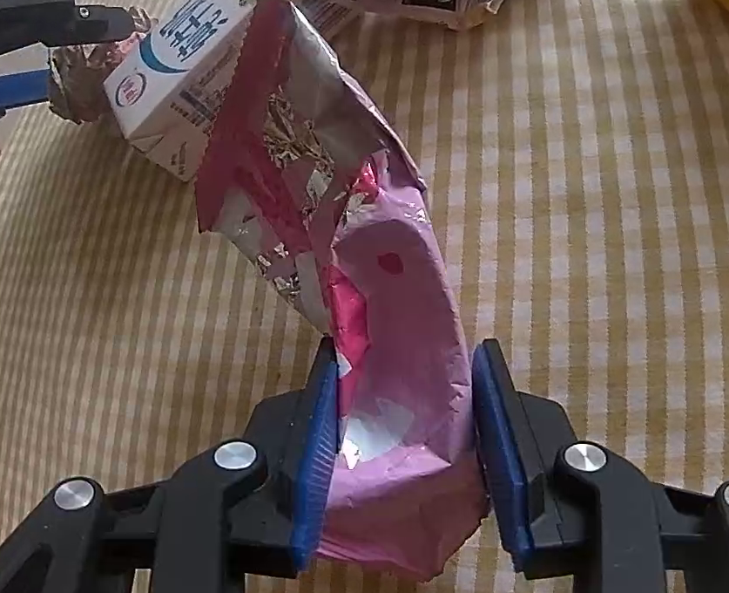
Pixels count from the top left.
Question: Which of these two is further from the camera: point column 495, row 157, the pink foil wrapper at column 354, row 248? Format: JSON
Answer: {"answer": "point column 495, row 157"}

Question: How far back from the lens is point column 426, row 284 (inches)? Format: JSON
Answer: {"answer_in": 4.3}

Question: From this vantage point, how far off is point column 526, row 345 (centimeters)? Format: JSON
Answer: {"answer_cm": 13.8}

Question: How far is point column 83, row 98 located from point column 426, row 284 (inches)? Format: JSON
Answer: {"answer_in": 8.2}

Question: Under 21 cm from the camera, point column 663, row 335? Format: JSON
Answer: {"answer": true}

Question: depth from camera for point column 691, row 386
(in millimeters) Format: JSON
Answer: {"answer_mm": 116}

